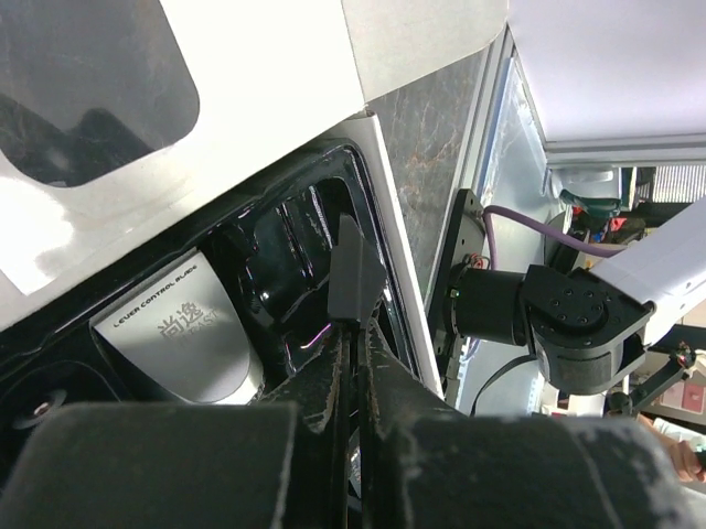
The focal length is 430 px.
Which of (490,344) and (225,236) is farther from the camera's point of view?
(490,344)

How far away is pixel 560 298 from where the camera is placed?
318 millimetres

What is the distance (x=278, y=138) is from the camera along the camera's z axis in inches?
5.12

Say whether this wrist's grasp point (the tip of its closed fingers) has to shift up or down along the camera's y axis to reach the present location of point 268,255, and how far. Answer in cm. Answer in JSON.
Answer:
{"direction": "up", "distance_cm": 2.3}

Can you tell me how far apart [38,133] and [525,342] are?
0.356 meters

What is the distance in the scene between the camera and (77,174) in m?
0.085

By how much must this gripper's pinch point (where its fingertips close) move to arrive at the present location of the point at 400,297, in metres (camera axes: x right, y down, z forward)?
(0.022, -0.004, 0.061)

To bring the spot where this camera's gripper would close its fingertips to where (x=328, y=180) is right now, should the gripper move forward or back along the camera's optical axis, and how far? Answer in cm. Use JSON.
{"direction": "forward", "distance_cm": 2.2}

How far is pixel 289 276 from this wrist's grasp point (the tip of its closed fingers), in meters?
0.036

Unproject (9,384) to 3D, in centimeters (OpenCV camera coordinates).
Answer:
(-7.2, 2.4, 8.8)

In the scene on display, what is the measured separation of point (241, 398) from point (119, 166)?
0.082 metres

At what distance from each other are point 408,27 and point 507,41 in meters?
0.394

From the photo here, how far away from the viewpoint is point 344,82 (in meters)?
0.153

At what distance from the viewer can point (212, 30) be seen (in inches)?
4.21

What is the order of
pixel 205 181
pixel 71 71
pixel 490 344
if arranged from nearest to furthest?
pixel 71 71 → pixel 205 181 → pixel 490 344

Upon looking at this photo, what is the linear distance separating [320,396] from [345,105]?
0.112 metres

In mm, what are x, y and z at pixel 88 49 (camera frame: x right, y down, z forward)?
(-54, -43, 85)

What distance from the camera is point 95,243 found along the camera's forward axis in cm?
9.0

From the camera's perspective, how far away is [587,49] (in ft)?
1.556

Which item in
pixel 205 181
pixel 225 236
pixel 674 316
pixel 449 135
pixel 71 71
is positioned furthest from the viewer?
pixel 449 135

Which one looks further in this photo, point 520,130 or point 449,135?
point 520,130

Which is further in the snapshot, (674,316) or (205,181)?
(674,316)

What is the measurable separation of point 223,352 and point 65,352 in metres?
0.048

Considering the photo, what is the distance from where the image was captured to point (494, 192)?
1.536 ft

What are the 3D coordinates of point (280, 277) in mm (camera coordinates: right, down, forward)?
(-30, 4, 166)

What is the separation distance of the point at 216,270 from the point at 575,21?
1.570 ft

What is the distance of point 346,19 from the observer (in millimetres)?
150
